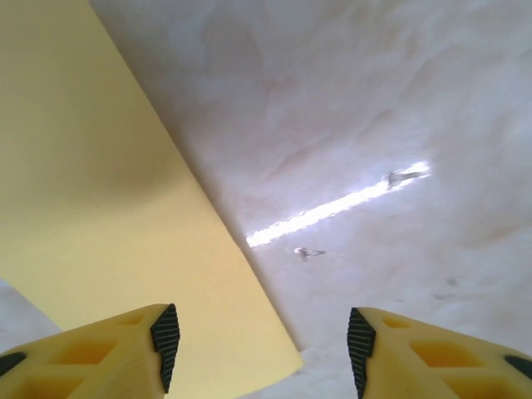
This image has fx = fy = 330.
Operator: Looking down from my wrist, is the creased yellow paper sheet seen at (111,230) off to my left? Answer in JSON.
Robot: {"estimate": true}
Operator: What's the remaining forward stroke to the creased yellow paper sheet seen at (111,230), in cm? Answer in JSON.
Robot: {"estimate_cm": 5.8}
